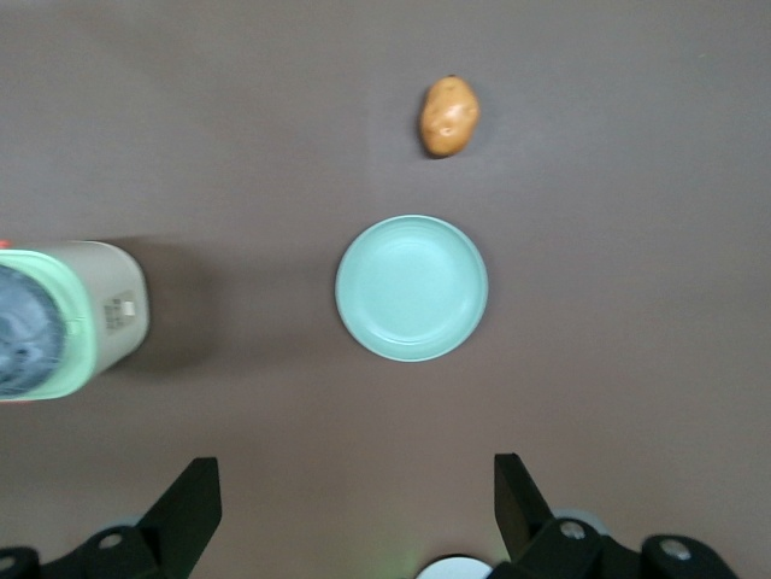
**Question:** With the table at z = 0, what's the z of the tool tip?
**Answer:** 48.7 centimetres.

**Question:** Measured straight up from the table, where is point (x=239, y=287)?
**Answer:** 0.0 centimetres.

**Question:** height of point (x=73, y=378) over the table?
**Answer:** 16.0 centimetres.

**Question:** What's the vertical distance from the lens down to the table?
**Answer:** 62.8 centimetres.

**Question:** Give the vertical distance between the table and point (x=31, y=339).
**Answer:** 18.4 centimetres.

